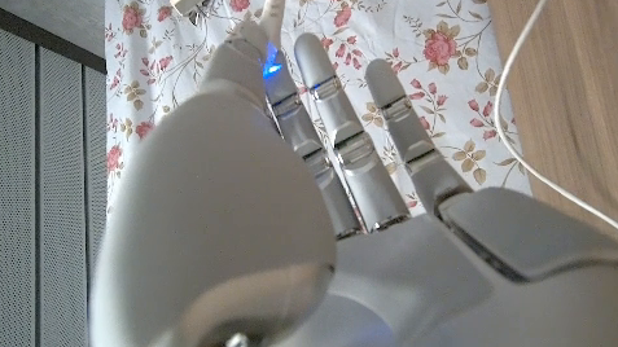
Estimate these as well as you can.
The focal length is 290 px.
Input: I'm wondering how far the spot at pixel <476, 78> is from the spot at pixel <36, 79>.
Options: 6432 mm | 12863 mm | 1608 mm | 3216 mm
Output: 1608 mm
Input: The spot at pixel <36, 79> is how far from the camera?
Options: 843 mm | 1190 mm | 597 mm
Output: 1190 mm
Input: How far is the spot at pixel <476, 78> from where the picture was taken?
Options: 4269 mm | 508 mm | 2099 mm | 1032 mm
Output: 508 mm
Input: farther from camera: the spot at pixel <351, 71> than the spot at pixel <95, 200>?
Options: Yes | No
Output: No
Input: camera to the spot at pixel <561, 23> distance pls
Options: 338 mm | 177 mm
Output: 338 mm
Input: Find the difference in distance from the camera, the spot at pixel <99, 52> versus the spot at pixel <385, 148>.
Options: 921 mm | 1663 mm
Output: 921 mm
